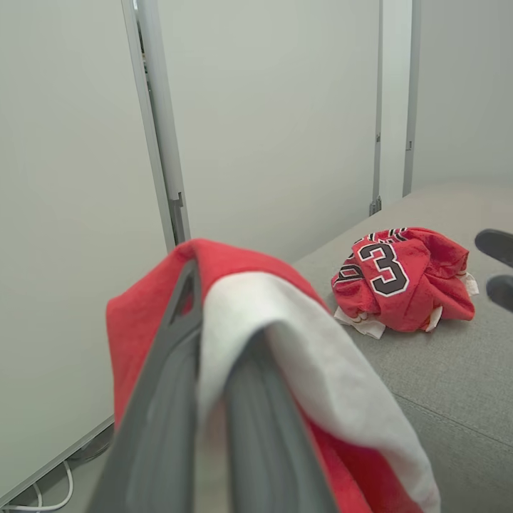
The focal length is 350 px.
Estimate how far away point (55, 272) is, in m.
0.618
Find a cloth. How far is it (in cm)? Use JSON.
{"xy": [403, 283], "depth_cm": 42.3}
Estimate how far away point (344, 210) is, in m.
1.383
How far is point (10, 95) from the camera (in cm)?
51.9
